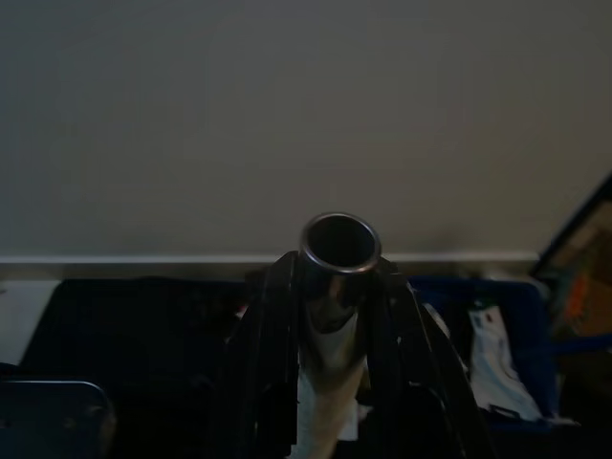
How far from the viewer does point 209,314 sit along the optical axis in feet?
1.81

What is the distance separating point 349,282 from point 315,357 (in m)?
0.03

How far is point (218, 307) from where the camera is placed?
0.56 metres

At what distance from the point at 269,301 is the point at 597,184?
22.51 inches

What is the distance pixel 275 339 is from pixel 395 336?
22 millimetres

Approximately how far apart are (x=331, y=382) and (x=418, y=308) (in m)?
0.04

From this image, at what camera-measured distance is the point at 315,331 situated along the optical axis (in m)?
0.09

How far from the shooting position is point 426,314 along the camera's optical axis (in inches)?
2.98

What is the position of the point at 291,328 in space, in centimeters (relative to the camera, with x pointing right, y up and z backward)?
(-0.3, -1.8, -7.1)

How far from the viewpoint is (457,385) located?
0.06m

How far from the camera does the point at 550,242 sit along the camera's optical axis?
0.62 meters

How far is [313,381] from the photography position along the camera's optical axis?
99mm

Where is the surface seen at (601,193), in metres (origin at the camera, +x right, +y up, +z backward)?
(0.389, 0.048, -0.497)

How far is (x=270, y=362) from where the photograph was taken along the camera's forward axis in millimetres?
65

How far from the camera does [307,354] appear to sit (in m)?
0.09

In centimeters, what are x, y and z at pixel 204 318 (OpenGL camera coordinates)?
(-14.9, -13.0, -55.4)
